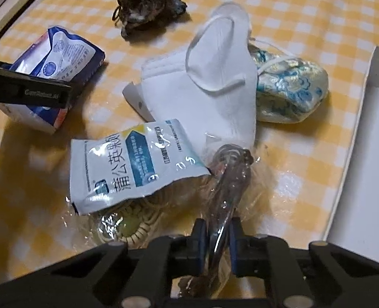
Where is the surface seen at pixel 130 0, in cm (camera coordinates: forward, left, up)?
(30.2, 7.7, 18.9)

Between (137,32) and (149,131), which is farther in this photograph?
(137,32)

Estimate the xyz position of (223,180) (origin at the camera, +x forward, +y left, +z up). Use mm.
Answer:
(148, -19, -14)

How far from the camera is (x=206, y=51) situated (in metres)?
0.24

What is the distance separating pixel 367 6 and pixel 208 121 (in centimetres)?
28.6

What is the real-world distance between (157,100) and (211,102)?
5.1 centimetres

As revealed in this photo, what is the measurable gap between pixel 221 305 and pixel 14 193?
271 millimetres

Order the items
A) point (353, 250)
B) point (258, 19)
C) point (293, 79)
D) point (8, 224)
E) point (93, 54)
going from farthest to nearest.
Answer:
1. point (258, 19)
2. point (93, 54)
3. point (8, 224)
4. point (293, 79)
5. point (353, 250)

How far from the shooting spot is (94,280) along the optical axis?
0.07 meters

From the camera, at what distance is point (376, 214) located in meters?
0.17

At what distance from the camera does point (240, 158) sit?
158 millimetres

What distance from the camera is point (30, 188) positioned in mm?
247

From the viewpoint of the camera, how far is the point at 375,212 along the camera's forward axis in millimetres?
174

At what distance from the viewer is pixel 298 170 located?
0.691ft

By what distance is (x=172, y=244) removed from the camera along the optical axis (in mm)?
95

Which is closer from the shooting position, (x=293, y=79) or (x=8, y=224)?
(x=293, y=79)
